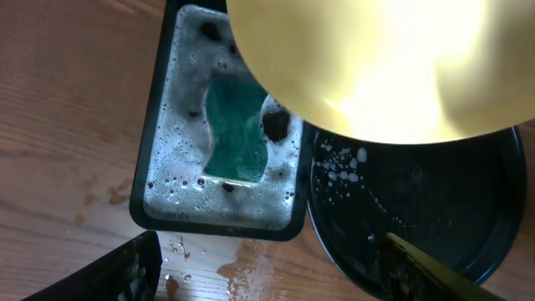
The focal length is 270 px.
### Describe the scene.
A rectangular tray with a dark rim sits on a brown wooden surface, with suds and a green piece inside it. Beside it is a round black dish with some foam, partly covered by a shiny pale yellow round object. Dark gripper fingers show at the bottom edge.

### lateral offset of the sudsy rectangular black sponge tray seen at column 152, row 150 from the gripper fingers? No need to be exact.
13 centimeters to the left

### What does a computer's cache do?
It keeps frequently used data close at hand so it can be accessed faster.

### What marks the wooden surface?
It has a visible wood grain with some wet spots and splashes on it.

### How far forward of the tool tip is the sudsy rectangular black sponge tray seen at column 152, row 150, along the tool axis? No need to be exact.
20 centimeters

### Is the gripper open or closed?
The gripper is open, with its two fingers well apart.

